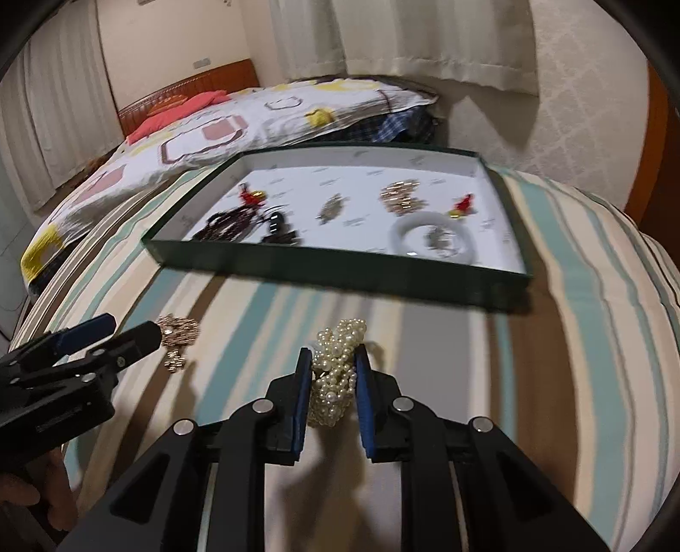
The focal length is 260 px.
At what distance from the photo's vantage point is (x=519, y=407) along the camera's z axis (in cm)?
10.6

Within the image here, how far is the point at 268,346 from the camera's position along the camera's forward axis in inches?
6.04

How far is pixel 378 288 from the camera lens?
0.170 meters

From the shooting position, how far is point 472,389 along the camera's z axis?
12.0cm

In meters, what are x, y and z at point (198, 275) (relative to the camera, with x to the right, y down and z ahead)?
(-0.124, -0.002, 0.208)

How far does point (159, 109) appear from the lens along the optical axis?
1.436m

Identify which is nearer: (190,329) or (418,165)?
(190,329)

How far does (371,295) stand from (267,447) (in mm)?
125

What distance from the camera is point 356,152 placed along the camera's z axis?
0.307 meters

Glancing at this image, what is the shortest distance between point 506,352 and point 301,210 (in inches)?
8.57

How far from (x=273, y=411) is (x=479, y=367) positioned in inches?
4.57

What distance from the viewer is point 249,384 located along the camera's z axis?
13.6cm

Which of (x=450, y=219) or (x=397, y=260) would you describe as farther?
(x=450, y=219)

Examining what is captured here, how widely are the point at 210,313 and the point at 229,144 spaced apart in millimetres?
572

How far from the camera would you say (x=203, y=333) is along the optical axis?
6.45 inches

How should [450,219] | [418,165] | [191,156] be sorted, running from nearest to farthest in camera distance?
[450,219] < [418,165] < [191,156]

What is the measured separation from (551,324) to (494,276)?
0.217ft

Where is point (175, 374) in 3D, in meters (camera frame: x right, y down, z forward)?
(-0.110, 0.065, 0.141)

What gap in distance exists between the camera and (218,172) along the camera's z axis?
1.002 ft

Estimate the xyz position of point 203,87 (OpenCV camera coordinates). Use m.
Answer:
(-1.262, -1.829, 1.752)

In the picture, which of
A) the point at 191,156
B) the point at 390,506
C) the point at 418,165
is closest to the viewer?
the point at 390,506

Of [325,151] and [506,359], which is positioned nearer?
[506,359]

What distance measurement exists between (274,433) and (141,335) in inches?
4.15
